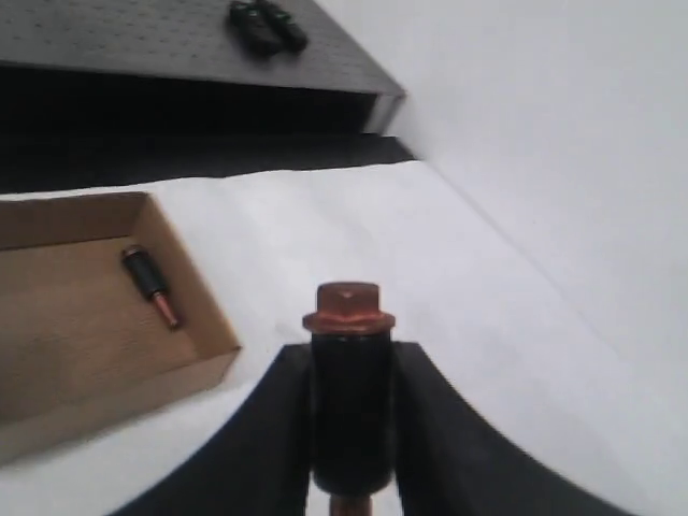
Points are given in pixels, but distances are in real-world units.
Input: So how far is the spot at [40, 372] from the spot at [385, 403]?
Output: 29.6 cm
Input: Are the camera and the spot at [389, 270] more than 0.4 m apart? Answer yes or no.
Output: yes
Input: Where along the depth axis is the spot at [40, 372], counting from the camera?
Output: 32.8 cm
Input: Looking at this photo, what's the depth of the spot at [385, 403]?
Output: 11.1 cm
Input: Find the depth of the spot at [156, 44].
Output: 54.9 cm
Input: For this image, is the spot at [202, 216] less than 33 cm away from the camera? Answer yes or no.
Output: no
